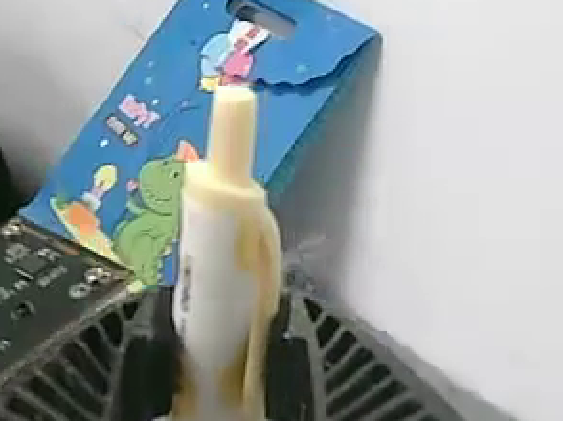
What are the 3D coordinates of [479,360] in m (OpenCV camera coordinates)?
(0.138, 0.104, 0.613)

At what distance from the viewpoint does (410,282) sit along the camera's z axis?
643 mm

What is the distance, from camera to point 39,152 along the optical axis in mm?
1023

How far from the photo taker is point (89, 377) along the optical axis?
0.107 metres

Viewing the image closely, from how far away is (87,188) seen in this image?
68.9 centimetres

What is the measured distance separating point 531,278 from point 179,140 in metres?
0.272

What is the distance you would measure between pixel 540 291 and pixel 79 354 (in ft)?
1.602

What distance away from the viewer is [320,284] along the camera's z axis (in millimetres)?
721

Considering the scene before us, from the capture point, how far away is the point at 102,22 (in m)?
0.863

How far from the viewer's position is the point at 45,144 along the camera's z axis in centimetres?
101.2

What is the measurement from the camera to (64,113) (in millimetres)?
964

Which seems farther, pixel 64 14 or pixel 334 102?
pixel 64 14

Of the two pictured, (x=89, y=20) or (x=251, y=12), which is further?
(x=89, y=20)

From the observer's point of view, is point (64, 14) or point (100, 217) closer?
point (100, 217)

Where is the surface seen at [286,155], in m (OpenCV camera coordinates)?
(0.003, -0.038, 0.595)

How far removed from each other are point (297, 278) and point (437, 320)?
14.2 centimetres

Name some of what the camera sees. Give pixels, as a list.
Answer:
- blue gift bag [207,138]

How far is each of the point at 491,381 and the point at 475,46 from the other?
23.1cm
